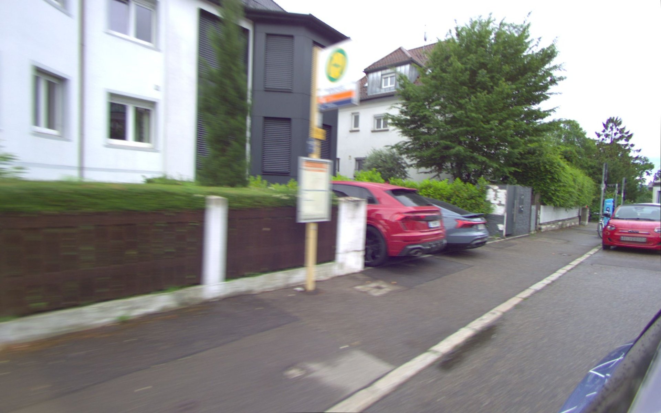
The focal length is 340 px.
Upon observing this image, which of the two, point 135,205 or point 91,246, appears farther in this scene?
point 135,205

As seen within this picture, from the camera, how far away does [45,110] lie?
948cm

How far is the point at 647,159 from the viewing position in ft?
218

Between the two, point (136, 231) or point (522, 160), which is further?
point (522, 160)

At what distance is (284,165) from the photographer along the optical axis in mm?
13609

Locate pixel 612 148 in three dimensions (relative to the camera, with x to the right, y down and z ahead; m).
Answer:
(51.96, -9.48, 62.04)

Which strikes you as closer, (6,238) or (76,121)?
(6,238)

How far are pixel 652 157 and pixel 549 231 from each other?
241ft

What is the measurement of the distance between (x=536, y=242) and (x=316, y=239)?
9.64m

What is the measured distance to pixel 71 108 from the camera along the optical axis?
892cm

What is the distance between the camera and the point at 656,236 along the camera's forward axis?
10.3 m

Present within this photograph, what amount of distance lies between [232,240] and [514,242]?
33.3ft

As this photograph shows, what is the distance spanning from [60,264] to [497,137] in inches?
561

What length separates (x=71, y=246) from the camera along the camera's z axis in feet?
10.9

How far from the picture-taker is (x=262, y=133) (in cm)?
1327

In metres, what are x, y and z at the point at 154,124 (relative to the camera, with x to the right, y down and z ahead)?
(-5.57, -2.45, 11.07)

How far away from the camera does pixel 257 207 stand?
464 cm

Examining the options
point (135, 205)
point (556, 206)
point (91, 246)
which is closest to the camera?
point (91, 246)

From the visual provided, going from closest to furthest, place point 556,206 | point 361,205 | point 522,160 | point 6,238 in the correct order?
point 6,238 < point 361,205 < point 522,160 < point 556,206

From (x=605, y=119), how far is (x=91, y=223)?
80.8 meters

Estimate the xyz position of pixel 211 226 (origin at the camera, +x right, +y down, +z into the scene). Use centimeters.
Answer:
(-141, 29, 420)

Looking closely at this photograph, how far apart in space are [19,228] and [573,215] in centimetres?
2448

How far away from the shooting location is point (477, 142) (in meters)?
14.5
